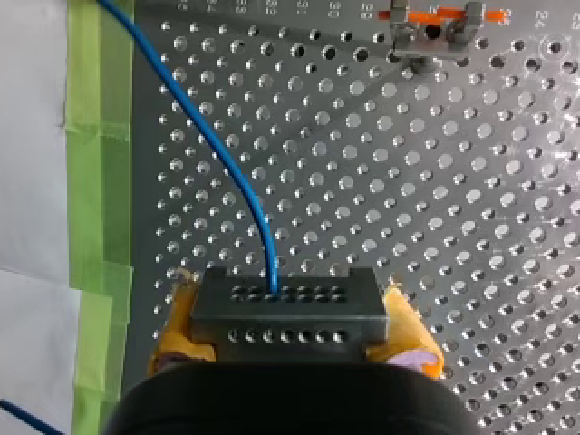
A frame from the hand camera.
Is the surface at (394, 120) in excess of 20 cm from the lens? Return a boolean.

True

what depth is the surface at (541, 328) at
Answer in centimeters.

About 35.2 cm.

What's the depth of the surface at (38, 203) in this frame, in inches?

About 16.2 in.

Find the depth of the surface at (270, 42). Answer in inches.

About 13.9 in.

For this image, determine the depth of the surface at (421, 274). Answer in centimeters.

About 36.1 cm.

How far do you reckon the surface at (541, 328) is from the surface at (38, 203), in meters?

About 0.364 m.

